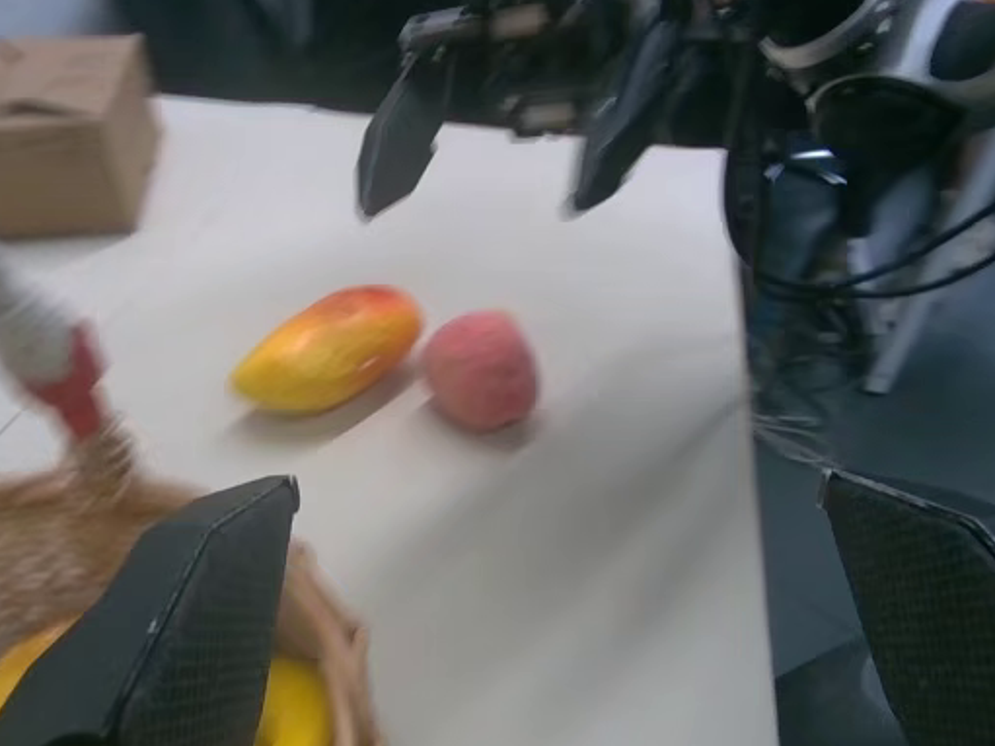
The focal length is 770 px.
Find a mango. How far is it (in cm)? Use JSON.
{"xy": [349, 337], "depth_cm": 40.1}
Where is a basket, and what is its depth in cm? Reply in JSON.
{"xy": [20, 552], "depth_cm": 24.7}
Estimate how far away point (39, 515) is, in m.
0.238
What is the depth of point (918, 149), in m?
0.318
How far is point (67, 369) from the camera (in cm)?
19.1
